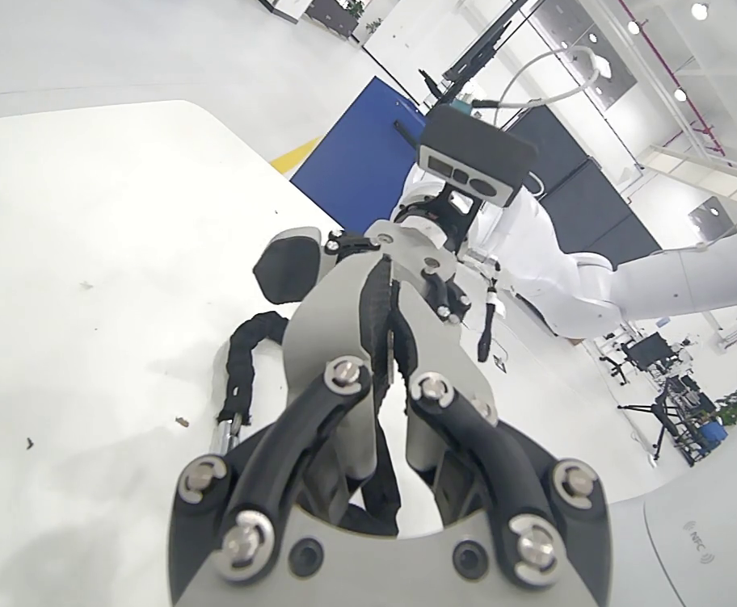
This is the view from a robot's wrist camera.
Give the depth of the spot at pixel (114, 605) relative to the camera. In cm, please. The depth is 20.4 cm.
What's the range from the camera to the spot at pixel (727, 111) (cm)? The depth is 502.0 cm.
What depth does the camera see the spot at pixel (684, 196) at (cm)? Depth: 582.1 cm.
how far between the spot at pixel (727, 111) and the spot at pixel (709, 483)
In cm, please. approx 746.1 cm
